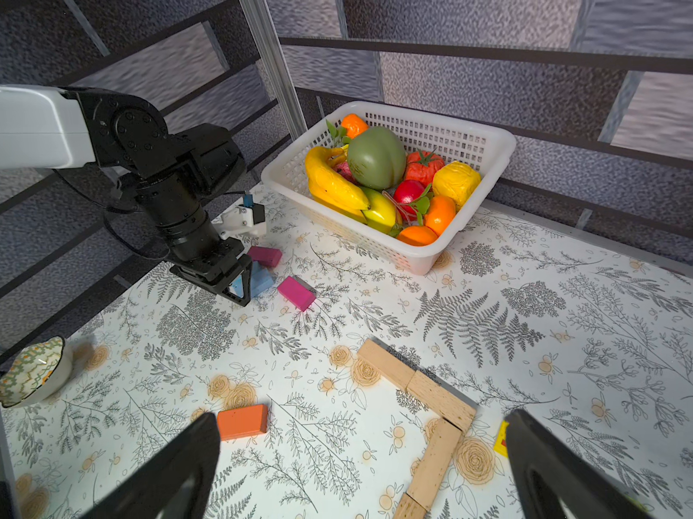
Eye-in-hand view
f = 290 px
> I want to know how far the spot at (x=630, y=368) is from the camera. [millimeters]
311 millimeters
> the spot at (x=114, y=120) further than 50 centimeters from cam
no
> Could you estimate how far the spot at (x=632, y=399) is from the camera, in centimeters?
29 centimeters
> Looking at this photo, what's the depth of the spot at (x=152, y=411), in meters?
0.42 meters
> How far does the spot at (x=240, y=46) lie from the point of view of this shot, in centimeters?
62 centimeters
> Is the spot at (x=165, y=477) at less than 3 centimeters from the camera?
no
